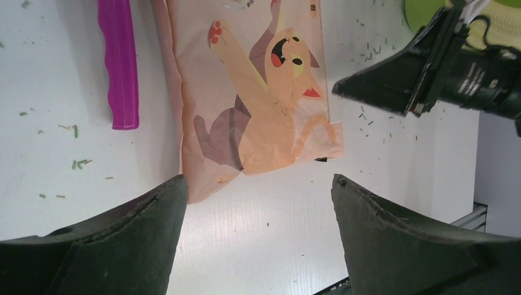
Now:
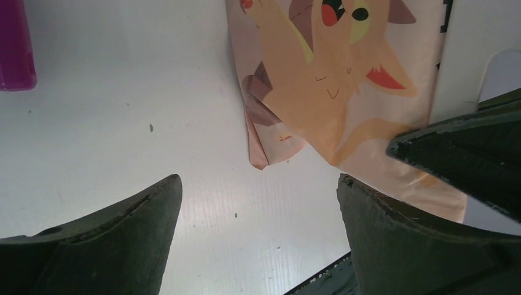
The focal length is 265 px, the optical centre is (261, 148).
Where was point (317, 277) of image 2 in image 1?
[337, 286]
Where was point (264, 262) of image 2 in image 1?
[290, 266]
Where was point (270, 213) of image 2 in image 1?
[295, 225]
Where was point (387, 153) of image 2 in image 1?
moved
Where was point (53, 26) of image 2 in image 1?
[150, 85]
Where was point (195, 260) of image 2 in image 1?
[234, 259]
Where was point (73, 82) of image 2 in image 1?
[159, 121]
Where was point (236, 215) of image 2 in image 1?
[268, 224]
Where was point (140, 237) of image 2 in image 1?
on the gripper
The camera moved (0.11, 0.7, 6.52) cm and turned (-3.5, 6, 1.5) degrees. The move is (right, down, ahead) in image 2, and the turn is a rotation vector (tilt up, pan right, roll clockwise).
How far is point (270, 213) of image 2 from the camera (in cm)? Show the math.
In image 1: (295, 225)
Lens distortion: small
Without the rotation = (295, 225) rotated by (3.5, -6, -1.5) degrees = (268, 207)
Shift in y = 207 - 213 = -6 px, too small to triangulate
Depth by eye ~ 30.1 cm
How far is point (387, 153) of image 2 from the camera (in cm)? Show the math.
In image 1: it moved, so can't triangulate
Depth by eye ~ 17.1 cm
